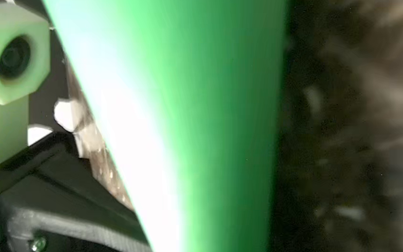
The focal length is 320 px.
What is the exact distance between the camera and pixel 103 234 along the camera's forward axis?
14.2 cm

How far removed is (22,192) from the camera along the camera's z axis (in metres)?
0.14

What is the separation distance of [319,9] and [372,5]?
0.01 meters

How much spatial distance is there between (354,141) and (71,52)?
5.2cm

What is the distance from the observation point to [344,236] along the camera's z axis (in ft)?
0.20

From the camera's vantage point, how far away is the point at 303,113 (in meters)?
0.07

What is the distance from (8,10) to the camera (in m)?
0.13

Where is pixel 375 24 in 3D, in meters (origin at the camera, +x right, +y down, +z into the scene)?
(0.026, -0.014, 0.051)

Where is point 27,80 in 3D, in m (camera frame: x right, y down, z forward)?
(-0.075, -0.018, 0.134)

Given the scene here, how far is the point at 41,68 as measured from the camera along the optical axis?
0.14 m

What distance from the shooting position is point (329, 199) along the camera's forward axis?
0.206 feet

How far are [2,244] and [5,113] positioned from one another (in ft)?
0.18

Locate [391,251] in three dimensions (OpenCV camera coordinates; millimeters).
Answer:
(31, 19, 53)

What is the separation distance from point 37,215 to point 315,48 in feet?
0.43

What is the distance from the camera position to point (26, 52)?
0.13 meters

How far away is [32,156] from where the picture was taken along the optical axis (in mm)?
169
